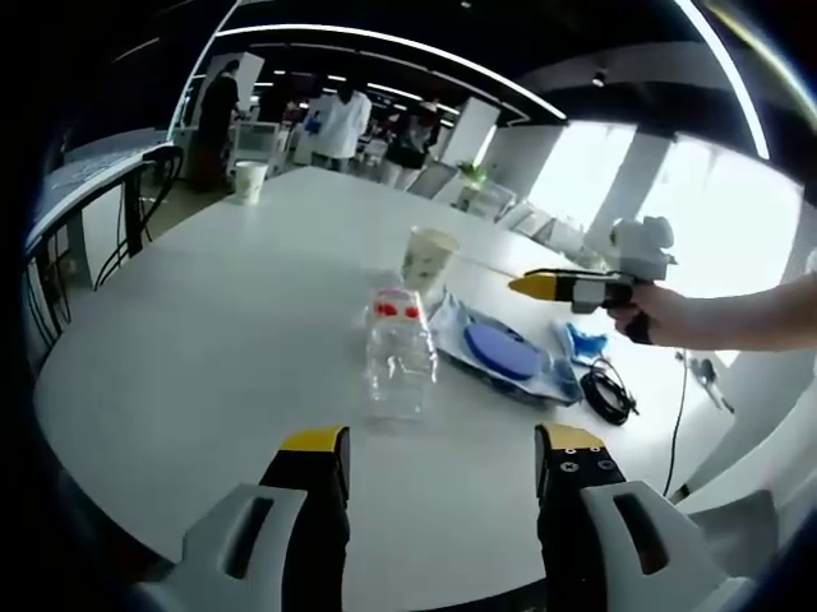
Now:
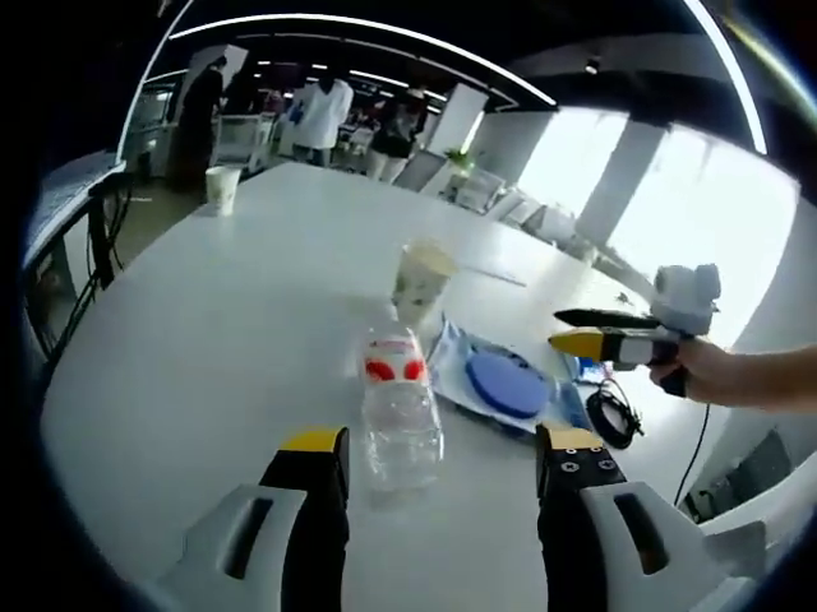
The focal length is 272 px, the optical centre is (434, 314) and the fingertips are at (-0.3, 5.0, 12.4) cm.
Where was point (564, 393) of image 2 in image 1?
[558, 366]
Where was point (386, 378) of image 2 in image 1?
[389, 313]
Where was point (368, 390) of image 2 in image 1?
[373, 331]
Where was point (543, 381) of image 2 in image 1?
[536, 353]
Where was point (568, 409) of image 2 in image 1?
[560, 378]
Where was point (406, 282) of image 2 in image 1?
[414, 257]
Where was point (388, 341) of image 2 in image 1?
[394, 290]
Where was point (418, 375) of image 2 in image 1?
[417, 316]
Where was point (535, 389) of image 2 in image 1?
[528, 358]
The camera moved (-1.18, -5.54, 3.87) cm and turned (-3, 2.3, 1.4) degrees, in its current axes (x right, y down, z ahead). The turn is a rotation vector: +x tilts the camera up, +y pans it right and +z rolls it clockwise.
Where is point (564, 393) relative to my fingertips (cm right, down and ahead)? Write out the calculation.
Match in image 1: (558, 366)
Lens distortion: too large to triangulate
Estimated depth ≈ 31.7 cm
Right of the camera ≈ 17.1 cm
Down from the camera ≈ 10.3 cm
Offset = (right, down, depth) - fingertips = (17.1, 10.3, 31.7) - (-0.3, 5.0, 12.4) = (17.4, 5.3, 19.3) cm
Would the fingertips close on that exact spot? no
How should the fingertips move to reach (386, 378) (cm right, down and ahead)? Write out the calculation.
Match in image 1: (389, 313)
Lens distortion: small
With the camera's turn undone = (389, 313) rotated by (3, -2.3, -1.4) degrees = (377, 300)
Shift in y = 300 - 378 = -78 px
Pixels from centre = 300 - 314 = -14 px
Depth = (focal length · move down - pixels from centre · move ahead) / shift = (272 · (-5.54) - (-14) · 3.87) / (-78) = (-1506.88 - (-54.18)) / (-78) = -1452.7 / (-78) = 18.6 cm
Right of the camera = (x - centre x) · depth / focal length = (386 - 434) · 18.6 / 272 = -3.3 cm
Down from the camera = (y - centre y) · depth / focal length = (378 - 314) · 18.6 / 272 = 4.4 cm
Offset = (right, down, depth) - fingertips = (-3.3, 4.4, 18.6) - (-0.3, 5.0, 12.4) = (-3.0, -0.6, 6.2) cm
Would the fingertips close on that exact spot? no
